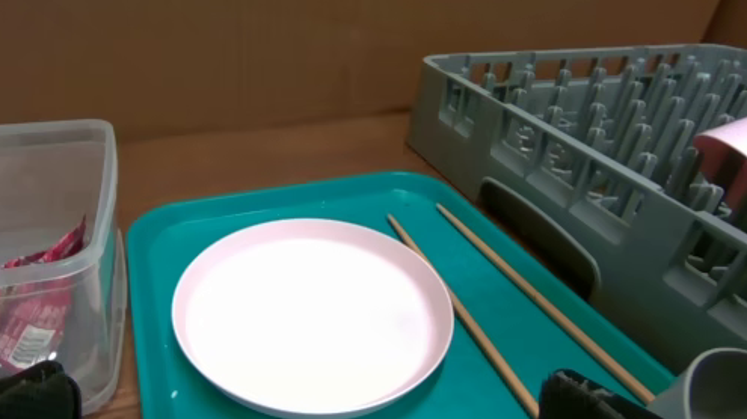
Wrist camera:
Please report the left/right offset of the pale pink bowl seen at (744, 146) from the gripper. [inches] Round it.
13 inches to the right
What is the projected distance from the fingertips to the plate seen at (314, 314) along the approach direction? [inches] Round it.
roughly 8 inches
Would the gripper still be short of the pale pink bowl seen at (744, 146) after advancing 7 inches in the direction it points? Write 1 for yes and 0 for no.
1
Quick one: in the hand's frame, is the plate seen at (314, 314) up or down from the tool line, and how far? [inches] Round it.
6 inches down
